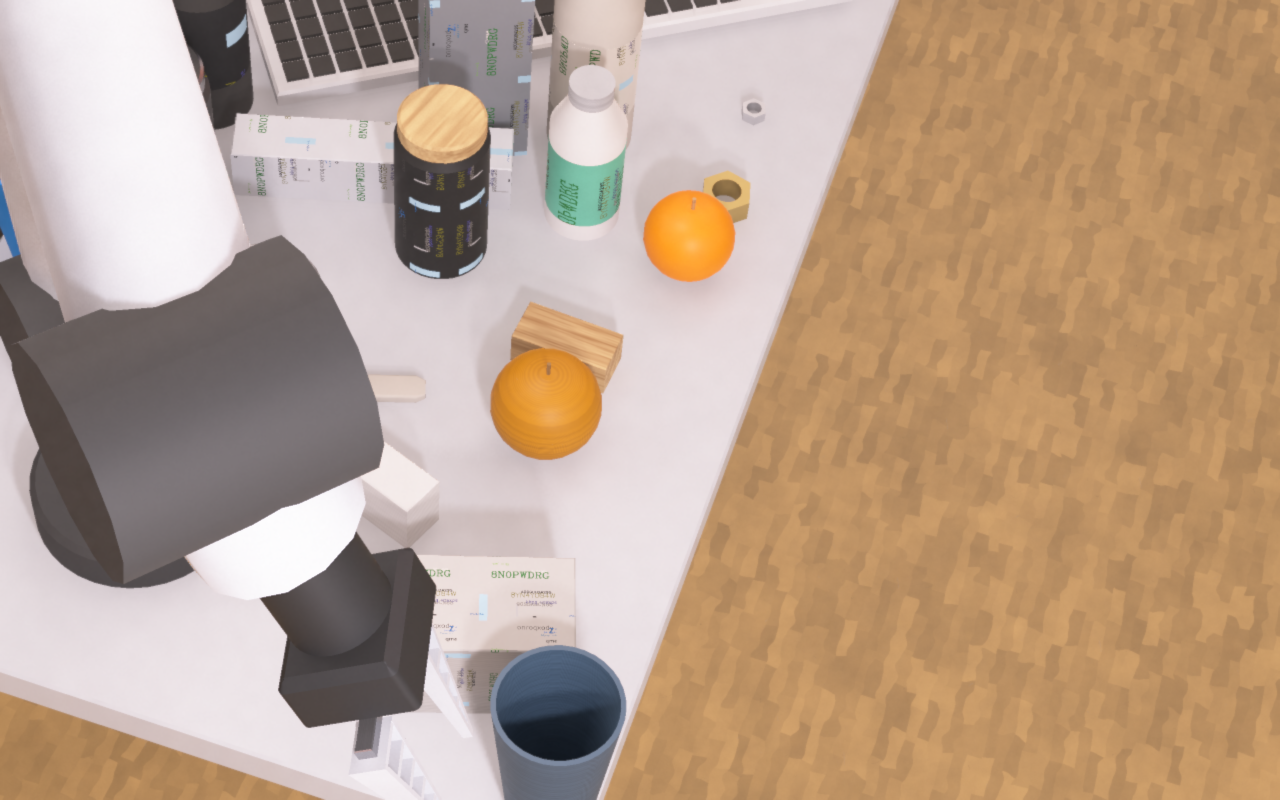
Input: How much is the distance from the jar near (441,181) to the cup near (556,723)?
Output: ~1.2 feet.
Input: What's the distance to the spot at (337,10) from the camera position?
Output: ~5.8 feet.
Input: What is the true 3D distance from the bottle near (586,157) to the spot at (151,604)?
Output: ~1.3 feet.
Input: What is the depth value of the jar near (441,181)?
Output: ~5.1 feet.
